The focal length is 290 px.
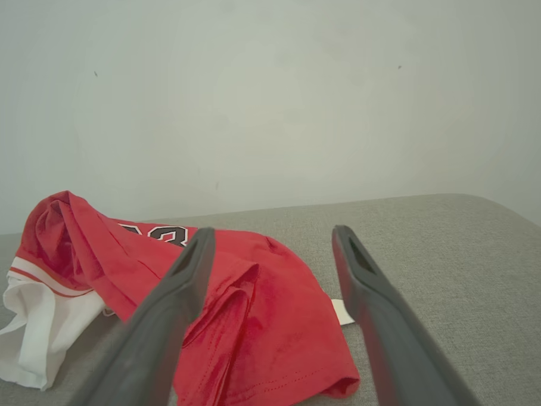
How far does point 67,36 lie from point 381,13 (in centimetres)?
56.1

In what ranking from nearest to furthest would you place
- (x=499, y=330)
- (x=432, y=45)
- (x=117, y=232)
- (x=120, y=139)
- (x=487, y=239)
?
(x=499, y=330)
(x=117, y=232)
(x=487, y=239)
(x=432, y=45)
(x=120, y=139)

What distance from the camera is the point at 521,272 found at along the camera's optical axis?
27.3 cm

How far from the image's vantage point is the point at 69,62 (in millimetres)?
568

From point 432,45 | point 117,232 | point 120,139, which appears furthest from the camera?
point 120,139

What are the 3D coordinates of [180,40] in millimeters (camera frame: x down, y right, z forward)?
(-288, -158, 547)

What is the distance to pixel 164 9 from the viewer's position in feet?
1.75

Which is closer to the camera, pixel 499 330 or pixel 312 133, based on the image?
pixel 499 330

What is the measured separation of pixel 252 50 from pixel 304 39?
9.4cm

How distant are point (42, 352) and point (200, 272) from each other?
20.8 cm

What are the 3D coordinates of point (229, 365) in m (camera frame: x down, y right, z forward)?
(0.111, -0.028, 0.191)

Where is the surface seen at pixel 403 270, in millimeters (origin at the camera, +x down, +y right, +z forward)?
(69, 138, 290)

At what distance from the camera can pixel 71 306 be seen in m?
0.25

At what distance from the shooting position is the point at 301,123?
58.4cm

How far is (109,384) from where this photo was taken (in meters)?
0.06

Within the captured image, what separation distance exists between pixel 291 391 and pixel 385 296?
139 mm

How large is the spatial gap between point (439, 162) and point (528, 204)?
0.24 metres

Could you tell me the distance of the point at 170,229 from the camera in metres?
0.33

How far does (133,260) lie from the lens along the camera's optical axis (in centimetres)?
25.1

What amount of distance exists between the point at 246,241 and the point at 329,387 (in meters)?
0.17

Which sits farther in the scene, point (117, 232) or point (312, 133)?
point (312, 133)

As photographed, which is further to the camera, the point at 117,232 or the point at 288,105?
the point at 288,105

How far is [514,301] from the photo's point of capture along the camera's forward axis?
239 millimetres
